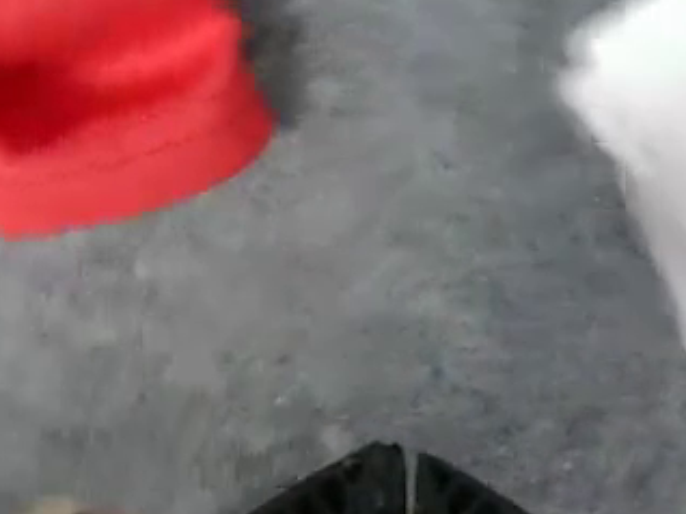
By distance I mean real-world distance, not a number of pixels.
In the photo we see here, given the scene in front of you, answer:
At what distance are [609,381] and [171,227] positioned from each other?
105 mm

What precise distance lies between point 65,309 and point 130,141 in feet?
0.183

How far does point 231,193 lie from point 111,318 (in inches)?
1.66

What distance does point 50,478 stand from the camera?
247mm

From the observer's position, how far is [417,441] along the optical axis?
0.232 metres

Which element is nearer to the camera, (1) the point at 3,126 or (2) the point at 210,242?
(1) the point at 3,126

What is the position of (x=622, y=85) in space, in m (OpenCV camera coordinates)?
(0.039, -0.024, 0.134)

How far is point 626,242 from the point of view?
0.209 m

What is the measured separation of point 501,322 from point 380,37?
0.068 meters

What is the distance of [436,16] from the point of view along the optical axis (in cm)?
20.0

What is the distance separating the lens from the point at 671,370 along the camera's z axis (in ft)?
0.714

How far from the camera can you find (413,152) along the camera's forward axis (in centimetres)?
20.9

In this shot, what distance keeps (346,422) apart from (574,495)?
5.9cm

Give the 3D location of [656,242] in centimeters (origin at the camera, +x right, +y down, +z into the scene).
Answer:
(5.3, -0.3, 15.9)

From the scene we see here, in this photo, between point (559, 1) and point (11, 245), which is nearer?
point (559, 1)

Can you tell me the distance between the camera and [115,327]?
23.1cm

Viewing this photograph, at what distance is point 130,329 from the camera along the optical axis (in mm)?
231

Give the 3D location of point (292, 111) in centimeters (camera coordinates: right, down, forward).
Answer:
(-1.0, -3.0, 20.9)

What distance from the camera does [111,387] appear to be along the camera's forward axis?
237 millimetres

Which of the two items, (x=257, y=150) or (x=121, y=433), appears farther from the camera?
(x=121, y=433)
